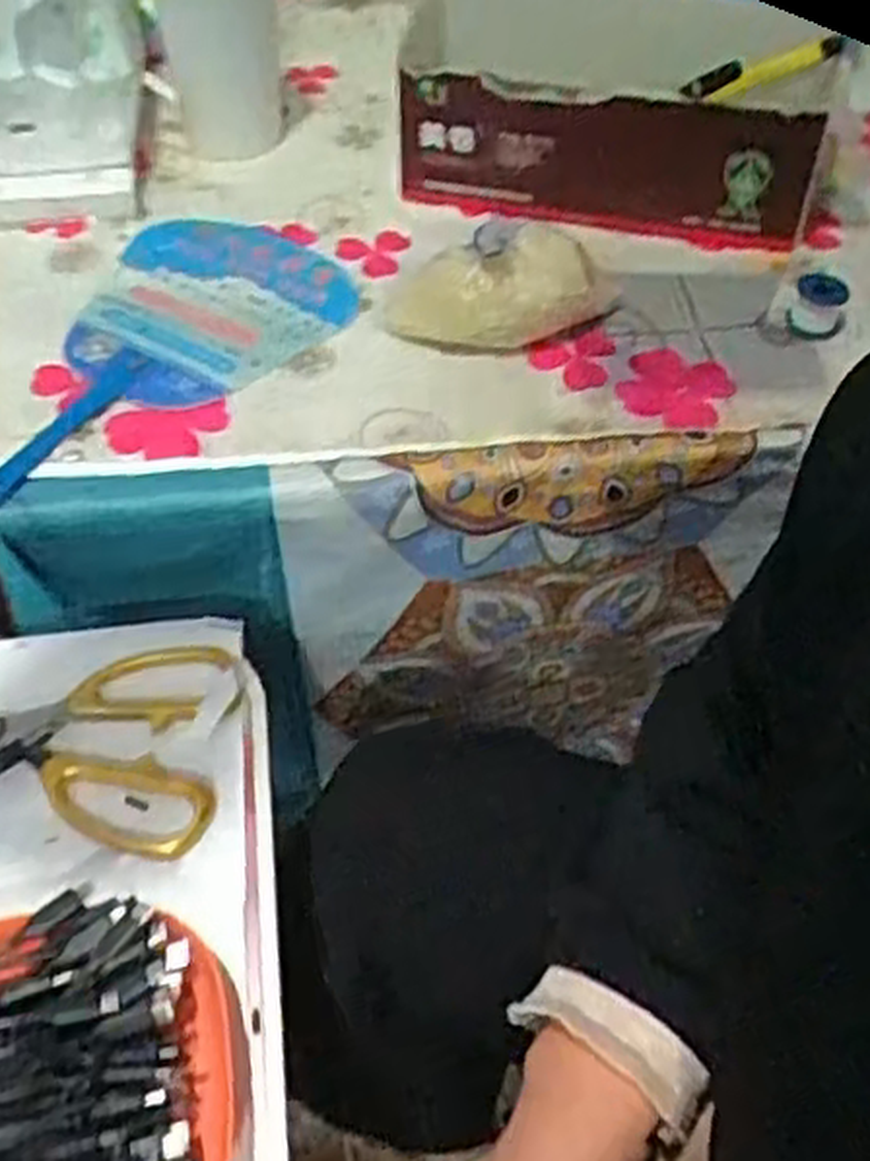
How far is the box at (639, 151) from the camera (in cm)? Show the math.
Edge pixels: (399, 140), (812, 183)
Actual span ~ 25.1 cm
Apparent span = sqrt((812 - 399)**2 + (183 - 140)**2) = 415 px
Focal length ~ 1190 px
Depth = focal length * actual span / apparent span = 1190 * 25.1 / 415 = 72.0 cm
